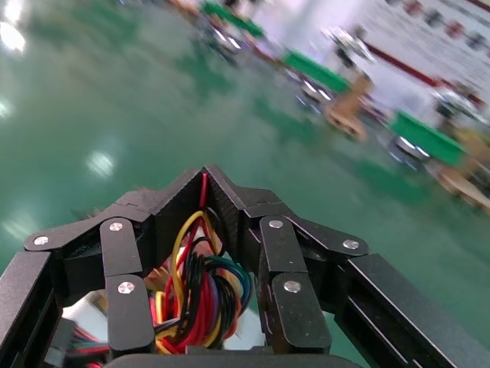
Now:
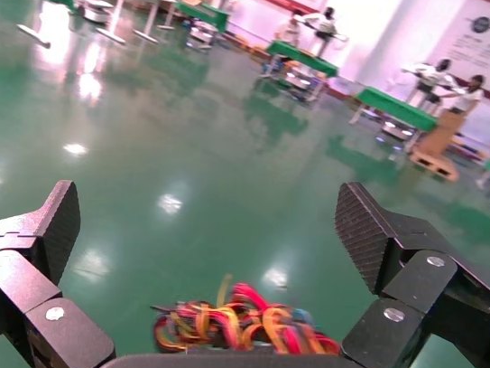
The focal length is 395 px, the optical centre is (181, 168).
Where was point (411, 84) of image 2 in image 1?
[331, 50]
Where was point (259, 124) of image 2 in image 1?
[189, 84]
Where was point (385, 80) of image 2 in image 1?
[309, 44]
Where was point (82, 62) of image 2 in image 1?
[3, 12]
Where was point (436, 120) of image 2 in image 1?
[349, 84]
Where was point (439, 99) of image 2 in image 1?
[353, 64]
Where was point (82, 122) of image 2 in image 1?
[5, 76]
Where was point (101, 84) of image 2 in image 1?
[25, 37]
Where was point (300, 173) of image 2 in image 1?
[225, 131]
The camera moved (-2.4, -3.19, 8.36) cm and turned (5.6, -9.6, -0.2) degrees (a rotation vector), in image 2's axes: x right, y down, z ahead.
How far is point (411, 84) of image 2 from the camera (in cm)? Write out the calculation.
Match in image 1: (331, 50)
Lens distortion: small
Corrected for the turn = (331, 50) rotated by (-5.6, 9.6, 0.2) degrees = (408, 84)
Parallax in x = 408 - 411 = -3 px, too small to triangulate
Depth: about 599.0 cm
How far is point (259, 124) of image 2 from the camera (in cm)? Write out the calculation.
Match in image 1: (189, 84)
Lens distortion: small
Corrected for the turn = (189, 84) rotated by (-5.6, 9.6, 0.2) degrees = (256, 123)
Parallax in x = 256 - 259 = -3 px, too small to triangulate
Depth: about 400.1 cm
